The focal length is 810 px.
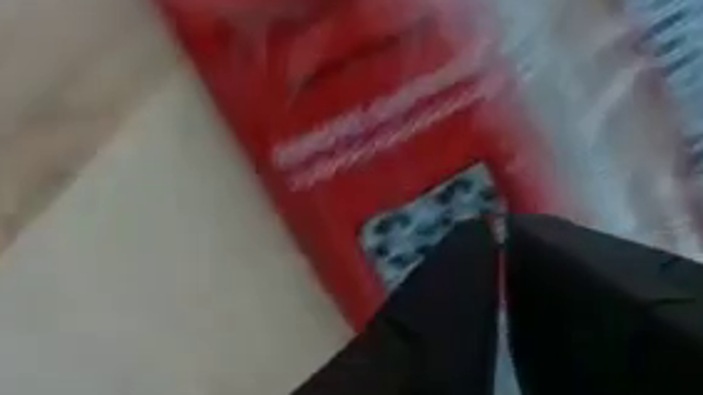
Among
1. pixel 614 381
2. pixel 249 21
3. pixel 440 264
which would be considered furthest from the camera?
pixel 249 21

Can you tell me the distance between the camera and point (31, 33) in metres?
0.127

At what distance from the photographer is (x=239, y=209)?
13.6 centimetres

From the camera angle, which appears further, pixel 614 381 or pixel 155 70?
pixel 155 70

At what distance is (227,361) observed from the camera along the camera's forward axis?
14.1 cm

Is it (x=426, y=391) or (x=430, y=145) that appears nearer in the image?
(x=426, y=391)

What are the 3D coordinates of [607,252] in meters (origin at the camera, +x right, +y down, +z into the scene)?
(0.027, 0.006, 0.084)

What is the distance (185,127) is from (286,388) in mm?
48

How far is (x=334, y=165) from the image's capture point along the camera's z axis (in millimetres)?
130

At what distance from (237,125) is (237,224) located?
0.018 metres

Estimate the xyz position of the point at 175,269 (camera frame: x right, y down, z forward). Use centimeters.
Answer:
(-2.9, 1.1, 13.7)

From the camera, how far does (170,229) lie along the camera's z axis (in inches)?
5.33

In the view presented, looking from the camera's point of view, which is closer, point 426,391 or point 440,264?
point 426,391

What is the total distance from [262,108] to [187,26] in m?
0.017

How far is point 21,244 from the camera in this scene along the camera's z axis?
133 mm

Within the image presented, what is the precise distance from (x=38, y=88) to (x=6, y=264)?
0.094 ft

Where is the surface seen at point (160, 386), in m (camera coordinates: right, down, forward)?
(-0.031, 0.031, 0.140)

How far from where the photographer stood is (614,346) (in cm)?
6.6

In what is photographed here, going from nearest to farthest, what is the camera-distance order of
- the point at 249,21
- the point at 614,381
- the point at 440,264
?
the point at 614,381
the point at 440,264
the point at 249,21

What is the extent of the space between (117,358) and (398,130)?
59mm

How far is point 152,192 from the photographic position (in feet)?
0.440

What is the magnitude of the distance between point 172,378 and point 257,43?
0.188 feet

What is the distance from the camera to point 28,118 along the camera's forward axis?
0.130m
